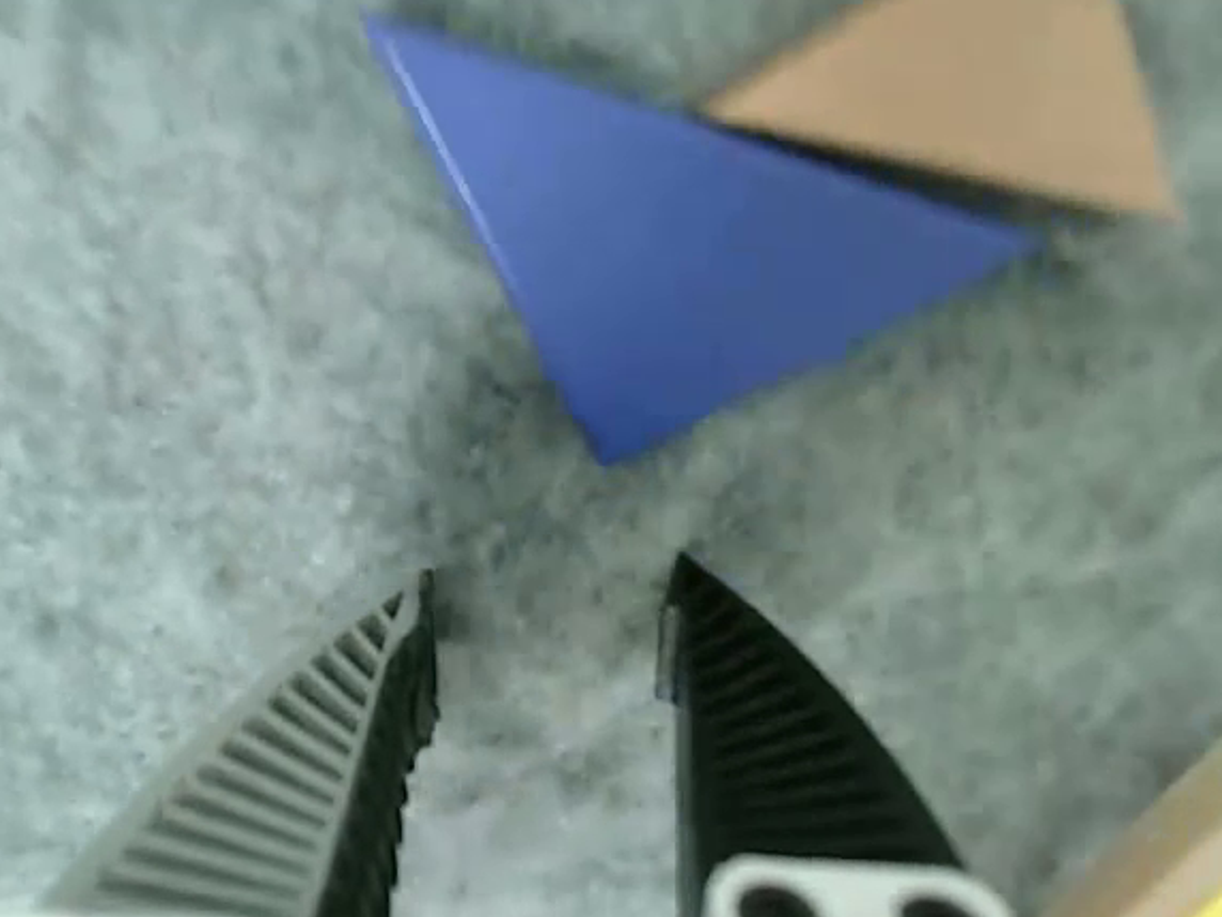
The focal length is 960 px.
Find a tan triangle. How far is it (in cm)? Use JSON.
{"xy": [966, 78], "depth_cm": 8.8}
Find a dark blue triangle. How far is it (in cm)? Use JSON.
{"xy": [691, 270], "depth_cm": 9.6}
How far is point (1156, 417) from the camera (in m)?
0.111
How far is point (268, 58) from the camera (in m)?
0.092
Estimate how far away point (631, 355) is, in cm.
9.9
